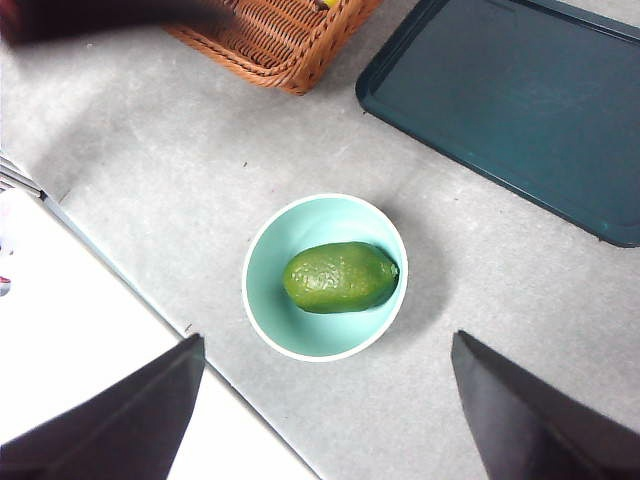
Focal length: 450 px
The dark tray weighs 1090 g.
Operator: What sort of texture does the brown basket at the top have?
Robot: It has a woven, wicker-like texture.
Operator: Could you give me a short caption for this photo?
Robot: A green fruit rests in a mint-coloured bowl on a grey surface, with a basket and a dark tray nearby.
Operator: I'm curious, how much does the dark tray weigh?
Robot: The dark tray weighs 1090 g.
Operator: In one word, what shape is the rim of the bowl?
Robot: Round
Operator: What's the distance to the bowl @ (275, 250) from the camera position? [inches] Digits only.
Robot: 13.9
